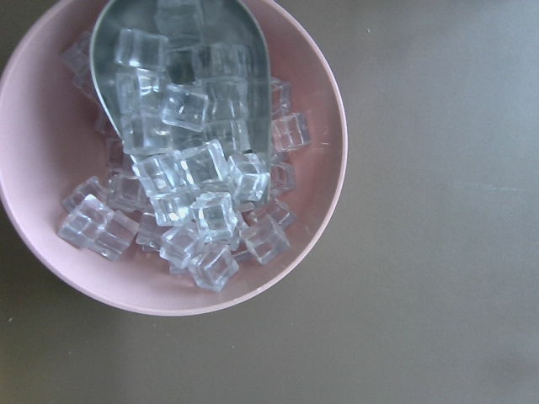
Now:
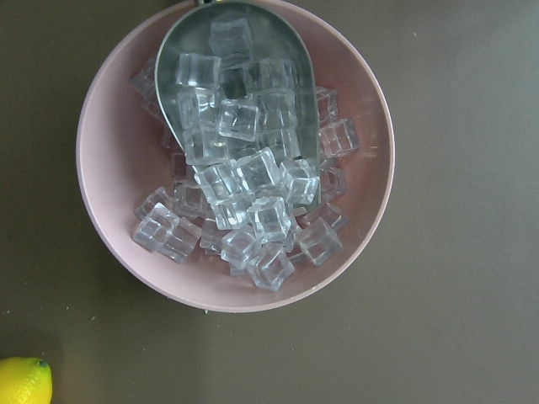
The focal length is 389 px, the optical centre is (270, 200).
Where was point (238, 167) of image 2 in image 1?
[183, 159]
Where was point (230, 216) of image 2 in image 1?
[171, 211]
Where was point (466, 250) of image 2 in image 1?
[407, 249]
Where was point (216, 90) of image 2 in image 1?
[160, 73]
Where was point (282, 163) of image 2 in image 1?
[231, 157]
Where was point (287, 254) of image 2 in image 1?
[232, 252]
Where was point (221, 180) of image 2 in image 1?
[162, 172]
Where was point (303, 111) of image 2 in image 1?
[256, 102]
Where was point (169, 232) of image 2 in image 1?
[101, 228]
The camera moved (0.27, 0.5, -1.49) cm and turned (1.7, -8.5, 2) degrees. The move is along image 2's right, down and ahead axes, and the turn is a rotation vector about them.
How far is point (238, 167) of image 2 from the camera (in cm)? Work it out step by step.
Match in image 1: (183, 159)
Lens distortion: small
Without the rotation = (183, 159) rotated by (-1.7, 8.5, -2) degrees = (241, 173)
Parallax in y = 173 - 167 = 6 px, too small to triangulate
Depth ≈ 25.3 cm
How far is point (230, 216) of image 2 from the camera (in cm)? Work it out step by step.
Match in image 1: (171, 211)
Lens distortion: small
Without the rotation = (171, 211) rotated by (-1.7, 8.5, -2) degrees = (231, 225)
Parallax in y = 225 - 216 = 9 px, too small to triangulate
Depth ≈ 26.2 cm
